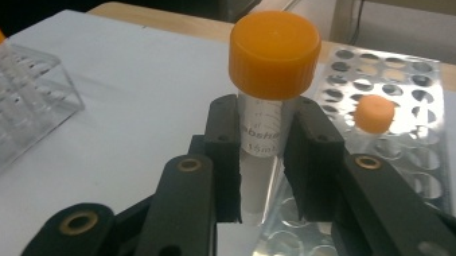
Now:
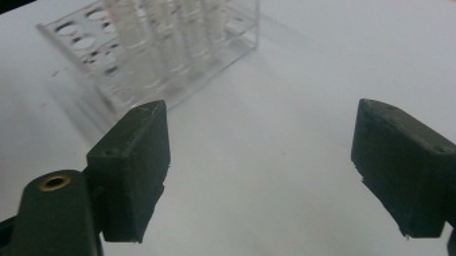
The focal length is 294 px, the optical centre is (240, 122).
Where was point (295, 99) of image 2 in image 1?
[112, 139]
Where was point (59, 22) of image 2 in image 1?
out of view
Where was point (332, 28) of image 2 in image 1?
[149, 80]
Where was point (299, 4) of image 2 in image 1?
[125, 66]
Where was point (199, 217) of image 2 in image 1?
[22, 249]
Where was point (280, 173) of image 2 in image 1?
[93, 197]
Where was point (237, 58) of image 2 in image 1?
[67, 119]
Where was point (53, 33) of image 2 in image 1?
out of view
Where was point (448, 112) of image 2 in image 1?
hidden
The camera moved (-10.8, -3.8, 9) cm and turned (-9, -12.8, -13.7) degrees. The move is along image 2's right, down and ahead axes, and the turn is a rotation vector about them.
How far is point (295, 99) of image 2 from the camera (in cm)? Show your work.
In image 1: (112, 139)
Lens distortion: small
With the camera's turn undone = (112, 139) rotated by (9, 12.8, 13.7) degrees = (188, 72)
Shift in x = 188 − 295 = -107 px
Pixels from centre = 188 − 240 = -52 px
Depth = (focal length × move right − pixels from centre × move ahead) ÷ shift = (294 × (-10.8) − (-52) × 9) ÷ (-107) = (-3175.2 − (-468)) ÷ (-107) = -2707.2 ÷ (-107) = 25.3 cm
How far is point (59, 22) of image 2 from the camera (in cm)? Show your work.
In image 1: out of view, so can't triangulate
Estimated depth ≈ 21.5 cm
